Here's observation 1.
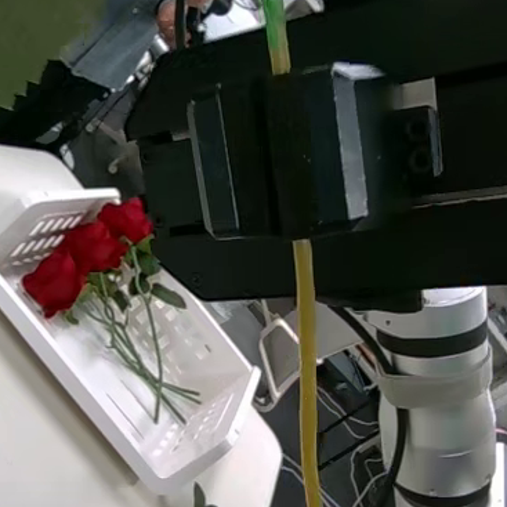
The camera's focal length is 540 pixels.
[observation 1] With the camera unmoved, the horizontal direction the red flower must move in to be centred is right.
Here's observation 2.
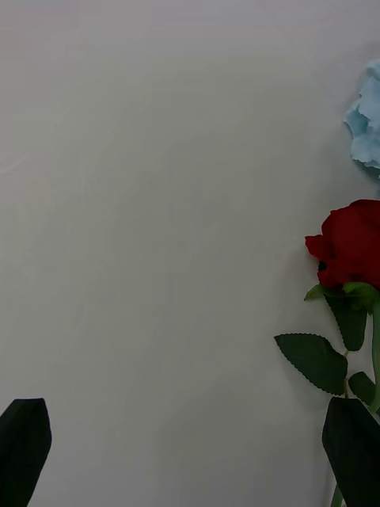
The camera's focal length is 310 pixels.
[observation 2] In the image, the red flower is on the right.
